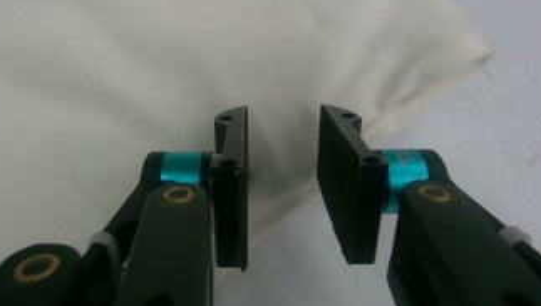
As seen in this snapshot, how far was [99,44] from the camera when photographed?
12.4cm

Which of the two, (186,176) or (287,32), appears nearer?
(186,176)

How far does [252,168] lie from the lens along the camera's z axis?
0.404 ft

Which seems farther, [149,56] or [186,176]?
[149,56]

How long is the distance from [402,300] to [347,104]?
7.0cm

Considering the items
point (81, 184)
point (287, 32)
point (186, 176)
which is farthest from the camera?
point (287, 32)

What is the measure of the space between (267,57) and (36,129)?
82 mm

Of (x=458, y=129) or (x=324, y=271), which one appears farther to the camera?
(x=458, y=129)

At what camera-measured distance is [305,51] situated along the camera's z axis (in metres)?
0.13

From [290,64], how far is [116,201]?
0.245ft

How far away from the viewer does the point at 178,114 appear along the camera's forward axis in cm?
12.1

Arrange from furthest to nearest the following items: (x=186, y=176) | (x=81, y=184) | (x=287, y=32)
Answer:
(x=287, y=32)
(x=81, y=184)
(x=186, y=176)

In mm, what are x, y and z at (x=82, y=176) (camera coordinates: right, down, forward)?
(-59, 7, 112)

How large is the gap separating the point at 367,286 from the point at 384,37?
90mm

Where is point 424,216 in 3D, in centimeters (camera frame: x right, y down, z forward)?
(2.6, 1.1, 6.4)

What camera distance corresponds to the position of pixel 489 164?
133 mm

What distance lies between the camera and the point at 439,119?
5.39 inches

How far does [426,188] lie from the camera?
7.2 centimetres

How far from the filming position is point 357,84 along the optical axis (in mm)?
133

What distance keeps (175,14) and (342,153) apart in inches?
3.33

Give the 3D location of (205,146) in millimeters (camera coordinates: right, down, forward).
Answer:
(-21, -2, 116)

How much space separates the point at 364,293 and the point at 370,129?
53 millimetres

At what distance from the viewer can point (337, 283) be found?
115 mm
